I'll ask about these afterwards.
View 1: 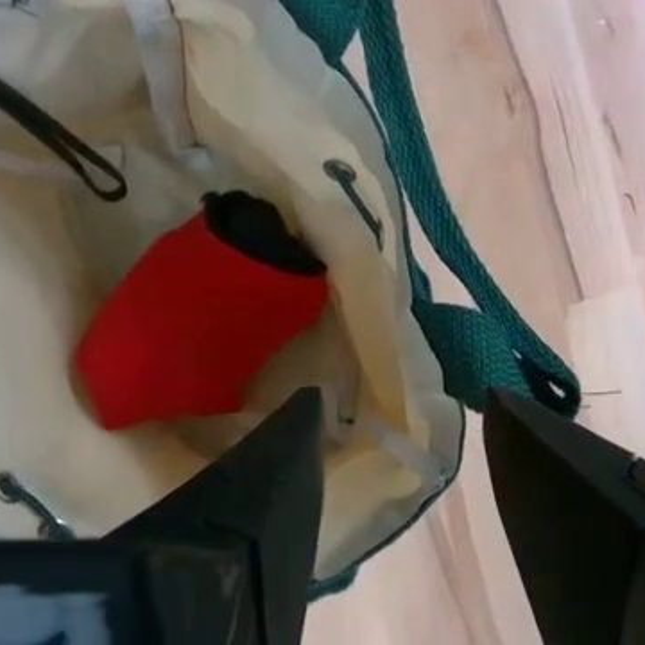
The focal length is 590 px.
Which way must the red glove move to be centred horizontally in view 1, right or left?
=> Right.
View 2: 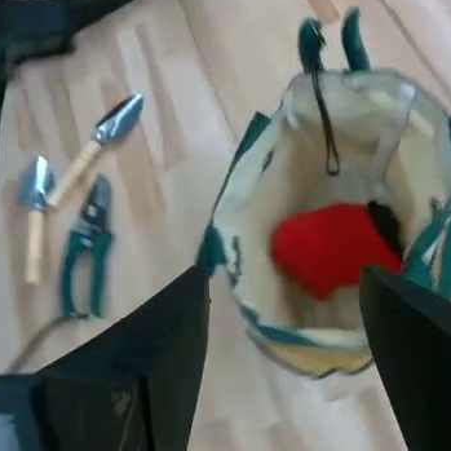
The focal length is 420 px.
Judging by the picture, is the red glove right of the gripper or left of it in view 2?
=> Right.
